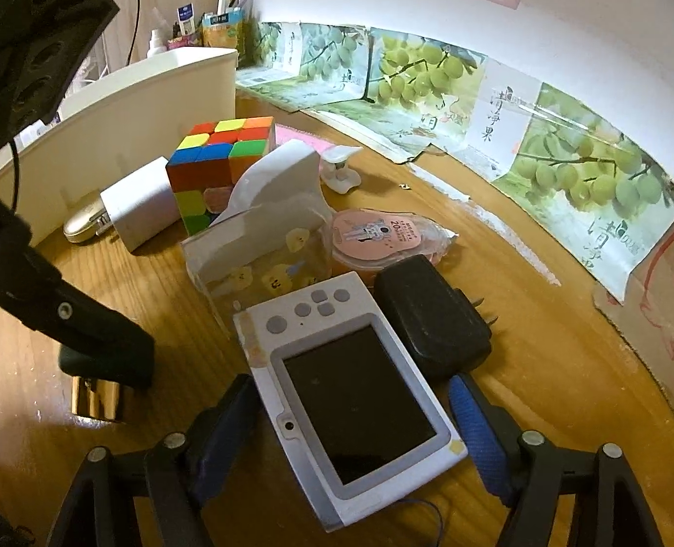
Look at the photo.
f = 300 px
the spot at pixel (x=150, y=234) distance to camera ... 16.9 cm.
camera-to-spot at pixel (x=490, y=374) distance ... 12.8 cm.
the spot at pixel (x=552, y=193) range from camera ... 22.1 cm.
the spot at pixel (x=253, y=232) distance from viewpoint ... 12.0 cm.
the spot at pixel (x=367, y=388) depth from viewpoint ... 9.9 cm.
distance camera to the spot at pixel (x=539, y=339) ... 14.1 cm.
